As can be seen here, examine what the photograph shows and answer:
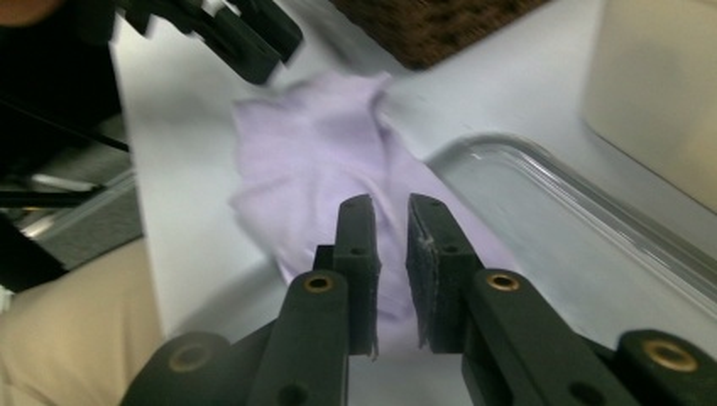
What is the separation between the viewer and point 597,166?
16.1cm

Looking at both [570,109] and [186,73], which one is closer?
[570,109]

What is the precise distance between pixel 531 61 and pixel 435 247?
178 mm

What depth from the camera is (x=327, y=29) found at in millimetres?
279

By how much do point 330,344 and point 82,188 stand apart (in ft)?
5.294

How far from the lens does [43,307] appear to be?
31.3cm

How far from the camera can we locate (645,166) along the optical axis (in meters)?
0.155

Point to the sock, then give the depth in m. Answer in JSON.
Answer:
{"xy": [313, 144], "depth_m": 0.202}

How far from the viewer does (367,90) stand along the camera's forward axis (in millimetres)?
209

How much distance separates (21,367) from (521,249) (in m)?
0.365

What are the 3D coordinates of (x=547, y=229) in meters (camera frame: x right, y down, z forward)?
(0.078, 0.011, 0.150)

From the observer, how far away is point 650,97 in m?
0.133

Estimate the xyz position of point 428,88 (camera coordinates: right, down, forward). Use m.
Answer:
(0.042, -0.067, 0.216)

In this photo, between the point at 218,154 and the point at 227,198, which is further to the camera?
the point at 218,154

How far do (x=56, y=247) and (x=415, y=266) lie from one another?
58.80 inches

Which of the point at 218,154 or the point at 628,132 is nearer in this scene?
the point at 628,132

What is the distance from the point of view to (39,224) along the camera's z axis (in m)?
1.278

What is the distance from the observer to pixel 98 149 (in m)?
1.436
